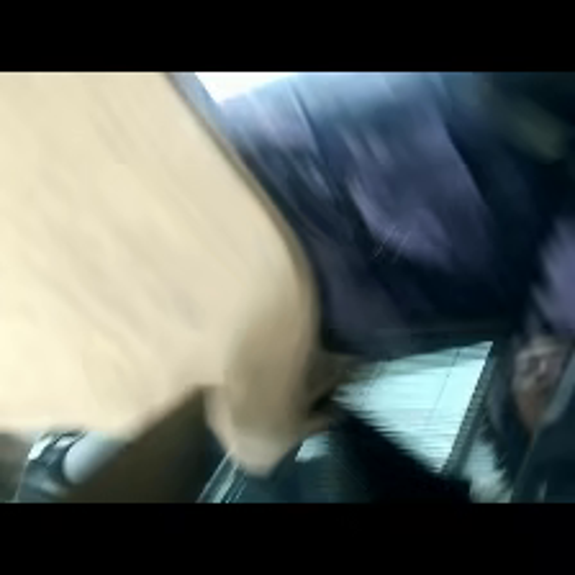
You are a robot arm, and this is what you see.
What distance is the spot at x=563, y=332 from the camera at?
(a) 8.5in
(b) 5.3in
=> b
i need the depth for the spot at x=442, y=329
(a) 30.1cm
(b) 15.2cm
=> b
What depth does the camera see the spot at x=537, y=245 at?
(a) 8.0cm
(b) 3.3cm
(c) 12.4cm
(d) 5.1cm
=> c
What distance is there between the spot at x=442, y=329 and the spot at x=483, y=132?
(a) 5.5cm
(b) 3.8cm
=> a
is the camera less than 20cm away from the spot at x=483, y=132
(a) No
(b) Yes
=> b
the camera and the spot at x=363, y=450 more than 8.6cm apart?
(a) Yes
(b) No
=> a
